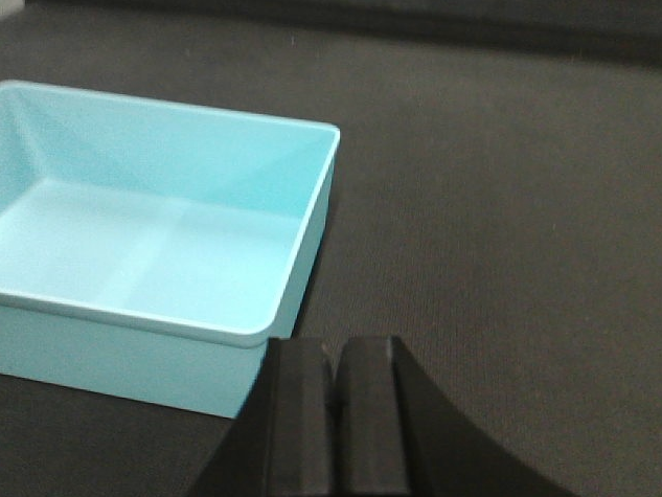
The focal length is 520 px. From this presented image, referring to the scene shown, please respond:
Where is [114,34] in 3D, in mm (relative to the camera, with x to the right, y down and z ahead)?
(-352, -350, 840)

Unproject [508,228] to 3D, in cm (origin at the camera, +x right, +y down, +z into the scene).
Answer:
(17.5, -2.0, 51.1)

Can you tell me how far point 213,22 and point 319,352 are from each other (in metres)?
0.916

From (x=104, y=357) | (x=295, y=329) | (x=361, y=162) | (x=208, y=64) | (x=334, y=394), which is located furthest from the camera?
(x=208, y=64)

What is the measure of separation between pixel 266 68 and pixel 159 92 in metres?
0.163

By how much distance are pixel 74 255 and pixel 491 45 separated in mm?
731

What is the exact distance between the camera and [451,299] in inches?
17.02

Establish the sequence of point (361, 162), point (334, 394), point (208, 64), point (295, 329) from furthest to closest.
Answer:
1. point (208, 64)
2. point (361, 162)
3. point (295, 329)
4. point (334, 394)

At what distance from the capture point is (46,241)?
1.513ft

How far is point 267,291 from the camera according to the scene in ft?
1.414

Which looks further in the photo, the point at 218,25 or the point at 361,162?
the point at 218,25

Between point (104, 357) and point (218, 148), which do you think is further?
point (218, 148)

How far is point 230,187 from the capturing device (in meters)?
0.495

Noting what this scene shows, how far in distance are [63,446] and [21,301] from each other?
3.79 inches

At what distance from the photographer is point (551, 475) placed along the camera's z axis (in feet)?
1.059

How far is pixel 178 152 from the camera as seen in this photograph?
48.1cm

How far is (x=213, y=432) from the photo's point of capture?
0.330m

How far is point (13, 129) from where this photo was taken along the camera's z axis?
1.583 feet

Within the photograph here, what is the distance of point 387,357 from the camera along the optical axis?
0.105 meters

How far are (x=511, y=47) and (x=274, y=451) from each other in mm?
917

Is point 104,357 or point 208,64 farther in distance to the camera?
point 208,64

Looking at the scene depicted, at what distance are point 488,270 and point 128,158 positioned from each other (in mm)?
352

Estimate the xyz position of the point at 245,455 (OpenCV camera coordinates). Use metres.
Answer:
(-0.013, 0.032, 0.081)
